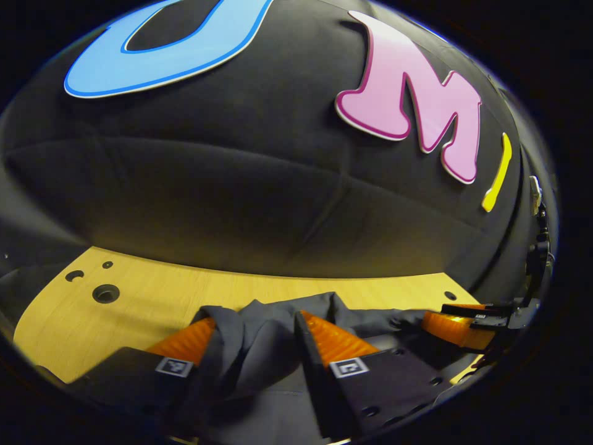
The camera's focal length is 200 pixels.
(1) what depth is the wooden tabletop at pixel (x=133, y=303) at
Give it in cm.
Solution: 19.9 cm from the camera.
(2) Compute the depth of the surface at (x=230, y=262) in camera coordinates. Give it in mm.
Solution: 325 mm or so.
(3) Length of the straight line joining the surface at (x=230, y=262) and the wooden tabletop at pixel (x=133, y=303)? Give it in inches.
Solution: Estimated: 7.4 in.
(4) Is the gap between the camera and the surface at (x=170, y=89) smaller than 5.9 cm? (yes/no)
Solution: no
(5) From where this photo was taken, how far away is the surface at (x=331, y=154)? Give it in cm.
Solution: Maybe 22.8 cm.
